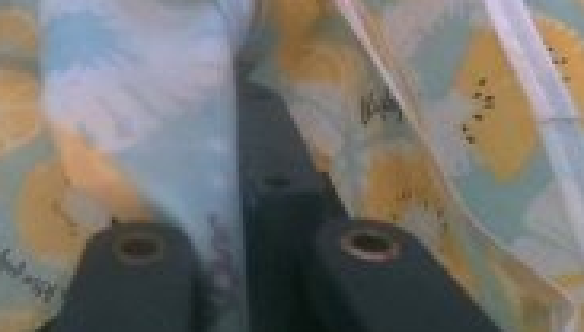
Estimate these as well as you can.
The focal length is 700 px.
Is the printed cloth seen at x=161, y=49 farther from the camera than the surface at x=234, y=301?
Yes.
Is the surface at x=212, y=36 farther from the camera than the surface at x=448, y=180?
No.
Is the surface at x=537, y=304 farther from the camera than the surface at x=368, y=256?
Yes.
Is the surface at x=365, y=180 farther from the camera than the surface at x=221, y=183?
Yes.
Length of the straight line joining the surface at x=448, y=180 and the printed cloth seen at x=161, y=49 in centimeters? Digits only.
12.1
